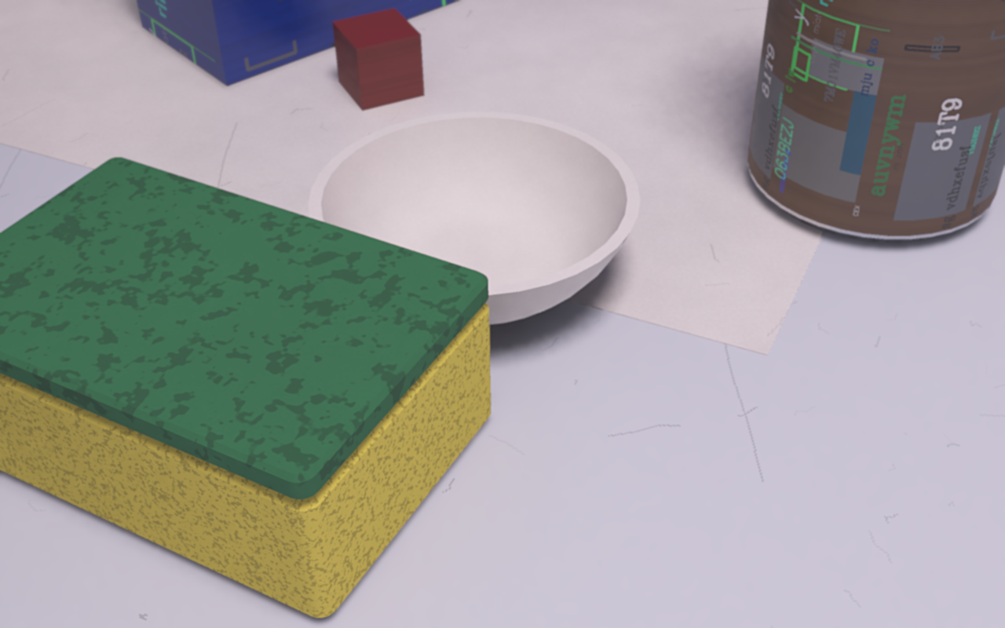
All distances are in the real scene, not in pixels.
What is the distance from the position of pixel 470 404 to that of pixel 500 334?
0.129 ft

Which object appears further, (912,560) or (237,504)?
(912,560)

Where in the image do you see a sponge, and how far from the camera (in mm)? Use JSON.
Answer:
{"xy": [235, 376], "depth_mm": 220}

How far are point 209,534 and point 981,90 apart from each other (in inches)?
7.83

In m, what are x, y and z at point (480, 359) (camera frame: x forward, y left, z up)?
(0.250, 0.005, -0.009)

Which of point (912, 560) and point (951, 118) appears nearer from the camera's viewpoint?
point (912, 560)

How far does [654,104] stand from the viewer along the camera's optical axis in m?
0.373

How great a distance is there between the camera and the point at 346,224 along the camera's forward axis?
0.982 ft

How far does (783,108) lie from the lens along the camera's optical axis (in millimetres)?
307

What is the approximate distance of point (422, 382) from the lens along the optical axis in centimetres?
23.0

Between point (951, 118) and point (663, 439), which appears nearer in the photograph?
point (663, 439)

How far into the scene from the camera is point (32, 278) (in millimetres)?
244

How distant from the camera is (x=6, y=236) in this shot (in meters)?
0.255

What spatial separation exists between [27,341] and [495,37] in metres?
0.223

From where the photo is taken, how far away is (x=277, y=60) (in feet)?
1.284

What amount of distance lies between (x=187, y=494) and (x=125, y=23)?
0.250 m

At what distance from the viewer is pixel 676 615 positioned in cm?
22.6

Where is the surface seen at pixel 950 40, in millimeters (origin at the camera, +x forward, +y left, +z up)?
(275, -101, 61)
